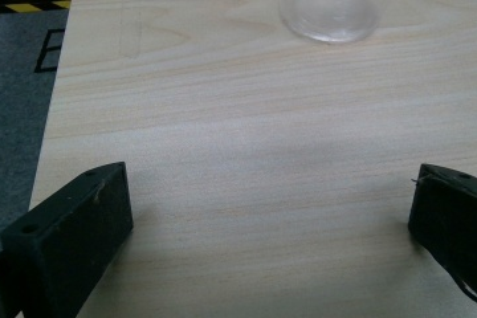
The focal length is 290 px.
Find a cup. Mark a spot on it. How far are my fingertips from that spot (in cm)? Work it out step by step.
Where the fingertips would meet: at (268, 178), depth ≈ 11.4 cm
Cup: at (334, 21), depth ≈ 13.7 cm
Forward = object depth - fingertip depth = 13.7 - 11.4 = 2.3 cm
Right of the fingertips ≈ 3.4 cm
Down from the fingertips ≈ -7.3 cm
Straight-line distance = √(forward² + right² + down²) = √(2.3² + 3.4² + (-7.3)²) = 8.4 cm
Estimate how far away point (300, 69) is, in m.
0.129
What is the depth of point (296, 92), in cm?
12.3
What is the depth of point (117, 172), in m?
0.078
